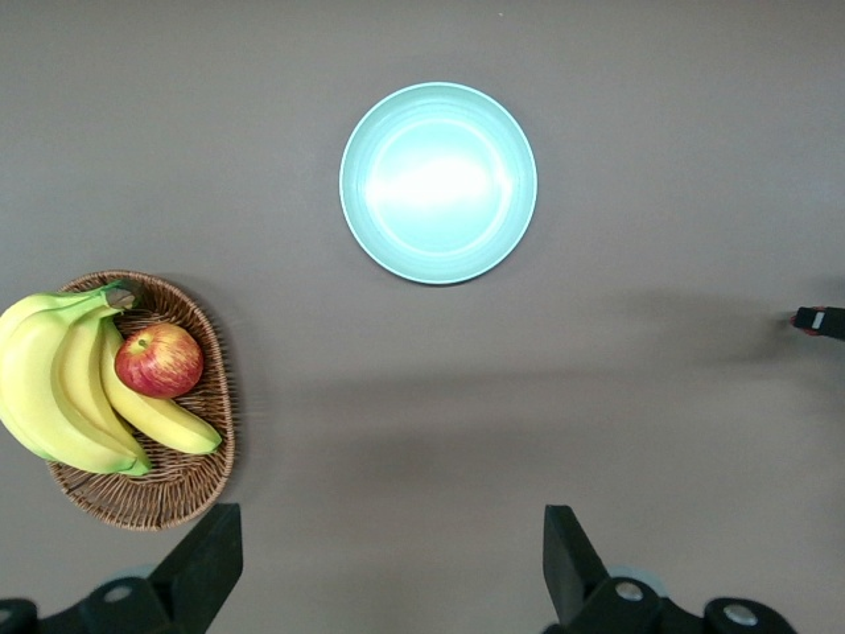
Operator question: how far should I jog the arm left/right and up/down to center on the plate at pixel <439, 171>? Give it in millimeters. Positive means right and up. (22, 185)
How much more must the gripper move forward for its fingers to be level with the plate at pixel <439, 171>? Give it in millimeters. 378
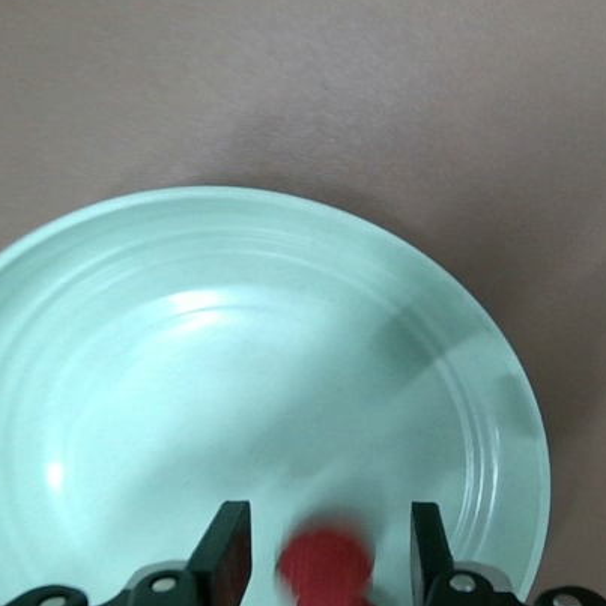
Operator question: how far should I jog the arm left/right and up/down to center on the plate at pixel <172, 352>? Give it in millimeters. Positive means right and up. (-52, 47)
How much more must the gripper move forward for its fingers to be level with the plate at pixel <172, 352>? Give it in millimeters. 28
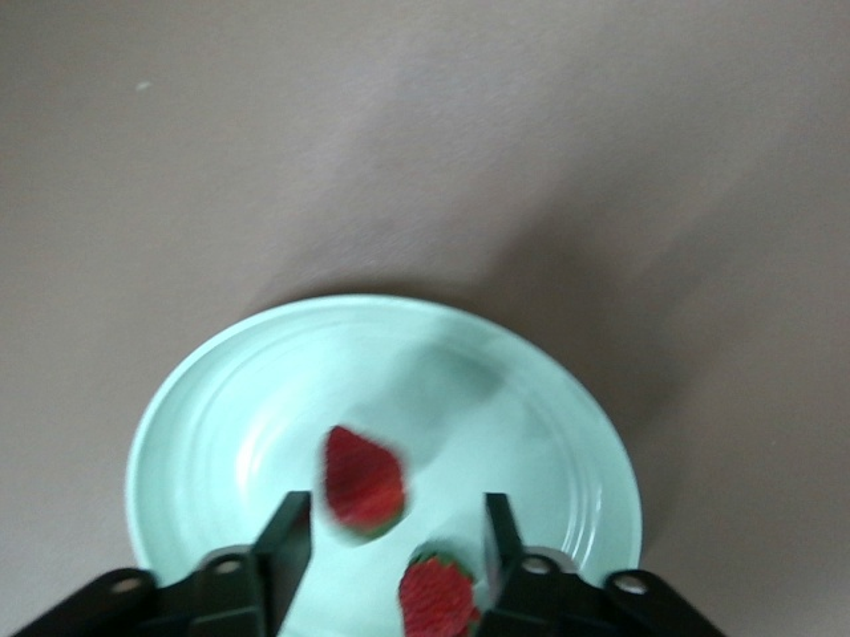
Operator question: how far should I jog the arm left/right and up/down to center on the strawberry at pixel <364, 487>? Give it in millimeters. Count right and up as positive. (-13, 3)
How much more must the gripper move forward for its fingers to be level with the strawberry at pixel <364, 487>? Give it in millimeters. 18
